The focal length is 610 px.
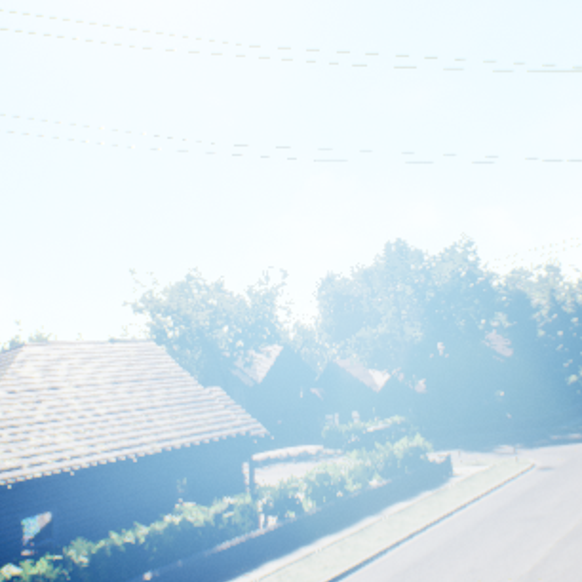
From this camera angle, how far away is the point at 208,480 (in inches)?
847

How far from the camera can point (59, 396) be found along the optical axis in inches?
813

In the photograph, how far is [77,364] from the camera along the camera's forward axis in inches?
904

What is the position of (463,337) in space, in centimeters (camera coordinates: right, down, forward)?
(1291, 343, 4539)

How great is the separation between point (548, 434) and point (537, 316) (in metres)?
10.0

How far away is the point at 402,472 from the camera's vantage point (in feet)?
83.3

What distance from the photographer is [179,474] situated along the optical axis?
20.7 m

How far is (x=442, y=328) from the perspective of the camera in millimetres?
47414

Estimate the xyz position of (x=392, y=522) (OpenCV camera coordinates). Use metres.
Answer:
(3.32, 7.37, 20.23)

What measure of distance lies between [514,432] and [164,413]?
2683cm

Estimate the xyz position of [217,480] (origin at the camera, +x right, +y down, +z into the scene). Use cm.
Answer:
(-246, 647, 2183)

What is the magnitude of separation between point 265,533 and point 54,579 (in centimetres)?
626

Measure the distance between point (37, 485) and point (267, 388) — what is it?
180 ft

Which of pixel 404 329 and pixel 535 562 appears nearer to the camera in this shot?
pixel 535 562

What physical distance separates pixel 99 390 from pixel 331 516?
9.03m

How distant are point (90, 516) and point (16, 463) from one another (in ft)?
8.68

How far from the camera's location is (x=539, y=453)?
1182 inches

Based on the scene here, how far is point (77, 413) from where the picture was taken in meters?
20.1

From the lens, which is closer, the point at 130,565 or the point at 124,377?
the point at 130,565

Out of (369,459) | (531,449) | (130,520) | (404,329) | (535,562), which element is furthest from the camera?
(404,329)

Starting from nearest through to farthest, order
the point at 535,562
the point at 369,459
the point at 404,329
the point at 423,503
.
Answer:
the point at 535,562 < the point at 423,503 < the point at 369,459 < the point at 404,329

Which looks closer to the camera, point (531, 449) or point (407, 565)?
point (407, 565)

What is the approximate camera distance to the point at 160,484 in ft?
65.8
